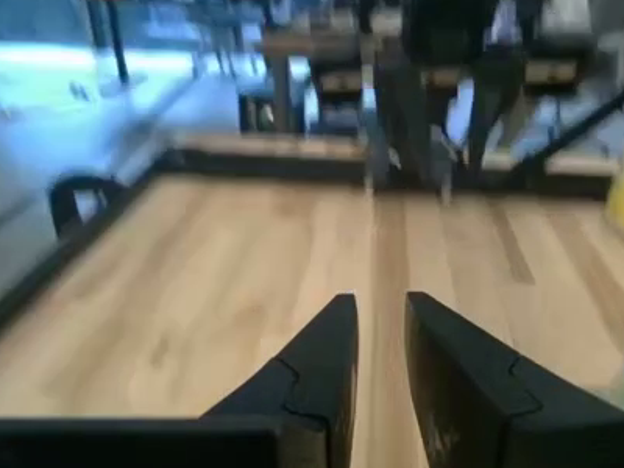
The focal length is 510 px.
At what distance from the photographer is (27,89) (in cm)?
442.5

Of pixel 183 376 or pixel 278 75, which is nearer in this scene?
pixel 183 376

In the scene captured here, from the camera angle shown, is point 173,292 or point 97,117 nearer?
point 173,292

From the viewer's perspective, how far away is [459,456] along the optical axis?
73mm

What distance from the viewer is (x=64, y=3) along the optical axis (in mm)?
4787

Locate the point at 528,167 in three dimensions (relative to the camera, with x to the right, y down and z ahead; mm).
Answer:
(300, -92, 681)

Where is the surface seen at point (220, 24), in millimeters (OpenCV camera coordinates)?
(-848, -1965, 4730)

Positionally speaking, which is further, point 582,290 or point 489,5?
point 582,290

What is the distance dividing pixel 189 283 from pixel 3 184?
9.286ft

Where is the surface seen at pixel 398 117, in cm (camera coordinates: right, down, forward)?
(5.9, -7.9, 34.1)

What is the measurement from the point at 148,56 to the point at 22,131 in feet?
5.63

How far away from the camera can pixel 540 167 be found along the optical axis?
67.6cm

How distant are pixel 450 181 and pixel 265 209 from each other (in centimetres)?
26.0

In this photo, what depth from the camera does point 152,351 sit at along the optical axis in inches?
17.08

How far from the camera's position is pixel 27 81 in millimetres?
4599

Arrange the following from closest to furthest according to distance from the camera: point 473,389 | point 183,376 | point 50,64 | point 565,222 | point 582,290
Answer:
1. point 473,389
2. point 183,376
3. point 582,290
4. point 565,222
5. point 50,64

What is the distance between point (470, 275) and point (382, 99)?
0.26 meters

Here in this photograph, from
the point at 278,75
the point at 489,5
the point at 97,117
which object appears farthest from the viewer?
the point at 97,117

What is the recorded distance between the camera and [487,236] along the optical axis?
60.6cm

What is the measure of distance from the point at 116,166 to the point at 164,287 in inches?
110.53

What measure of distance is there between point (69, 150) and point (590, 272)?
3.40 m

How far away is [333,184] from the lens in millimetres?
739

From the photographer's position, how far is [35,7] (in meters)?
4.84
